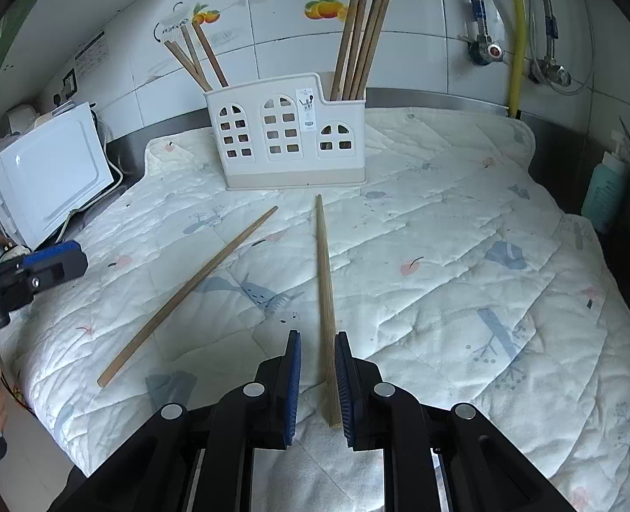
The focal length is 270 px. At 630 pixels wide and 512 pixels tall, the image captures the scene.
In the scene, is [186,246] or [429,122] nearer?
[186,246]

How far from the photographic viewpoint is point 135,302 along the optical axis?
196mm

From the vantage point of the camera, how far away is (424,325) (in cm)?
15.4

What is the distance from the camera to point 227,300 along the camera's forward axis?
0.621ft

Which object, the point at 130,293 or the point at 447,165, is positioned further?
the point at 447,165

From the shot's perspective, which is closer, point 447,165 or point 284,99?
point 284,99

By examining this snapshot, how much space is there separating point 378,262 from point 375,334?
0.220 ft

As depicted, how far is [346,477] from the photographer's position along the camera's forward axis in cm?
9.1

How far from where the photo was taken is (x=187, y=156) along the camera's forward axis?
495 mm

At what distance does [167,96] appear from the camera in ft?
1.49

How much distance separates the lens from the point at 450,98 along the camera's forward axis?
0.34 m

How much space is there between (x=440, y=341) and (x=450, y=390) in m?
0.03

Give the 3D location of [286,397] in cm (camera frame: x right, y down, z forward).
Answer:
(-0.9, 4.4, 7.5)

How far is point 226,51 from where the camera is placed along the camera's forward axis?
379 mm

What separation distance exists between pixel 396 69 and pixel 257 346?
0.45 m

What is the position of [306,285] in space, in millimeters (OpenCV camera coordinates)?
(-6, 21, 193)

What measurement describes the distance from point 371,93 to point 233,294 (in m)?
0.39

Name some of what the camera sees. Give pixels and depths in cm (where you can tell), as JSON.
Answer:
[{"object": "yellow hose", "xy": [517, 42]}, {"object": "white utensil holder", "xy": [291, 138], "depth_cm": 29.4}, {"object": "teal bottle", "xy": [604, 190]}, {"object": "white appliance", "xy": [50, 177]}]
